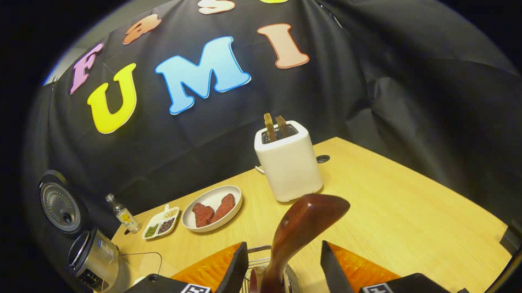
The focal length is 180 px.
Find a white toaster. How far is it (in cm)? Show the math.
Position in the image: (286, 155)
Opposite edges: (263, 169), (314, 152)
Size in the image = √((314 − 263)² + (169 − 152)²) = 54 px
Real size ≈ 11.9 cm
Distance = focal length × real size / size in the image = 180 × 11.9 / 54 = 39.7 cm
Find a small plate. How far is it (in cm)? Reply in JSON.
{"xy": [210, 198], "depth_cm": 54.8}
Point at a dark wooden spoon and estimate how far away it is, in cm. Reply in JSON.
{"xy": [318, 209], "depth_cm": 8.7}
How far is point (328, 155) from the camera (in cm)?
61.0
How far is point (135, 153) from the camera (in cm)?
58.0
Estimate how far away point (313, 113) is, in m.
0.801
